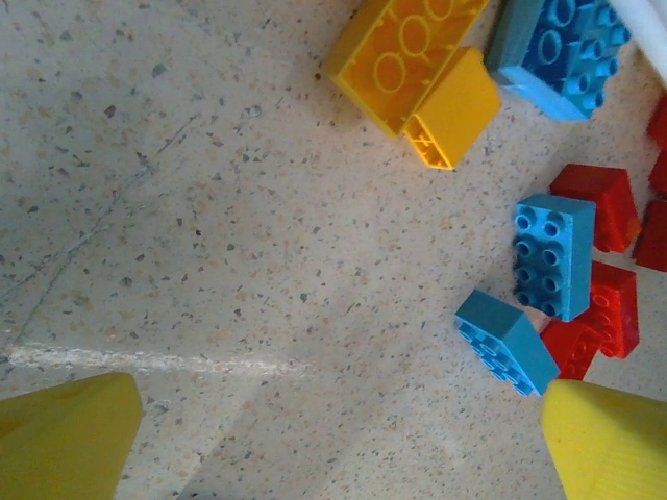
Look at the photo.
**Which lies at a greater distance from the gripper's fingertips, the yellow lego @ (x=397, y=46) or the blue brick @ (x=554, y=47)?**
the blue brick

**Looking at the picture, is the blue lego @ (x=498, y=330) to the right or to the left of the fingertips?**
right

